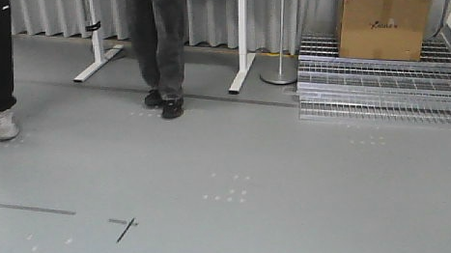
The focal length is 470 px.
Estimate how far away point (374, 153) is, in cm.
240.3
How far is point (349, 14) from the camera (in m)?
2.702
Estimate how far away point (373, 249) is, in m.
1.779
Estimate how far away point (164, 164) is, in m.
2.292
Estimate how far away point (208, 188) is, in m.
2.093
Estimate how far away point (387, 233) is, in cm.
185.5
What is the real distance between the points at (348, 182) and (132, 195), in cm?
96.6
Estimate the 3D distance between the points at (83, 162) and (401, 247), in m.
1.566
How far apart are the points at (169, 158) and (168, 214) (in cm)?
40.6
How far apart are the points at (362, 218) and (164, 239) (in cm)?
81.8
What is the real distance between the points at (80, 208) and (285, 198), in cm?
88.5
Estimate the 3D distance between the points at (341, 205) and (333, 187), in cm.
11.3
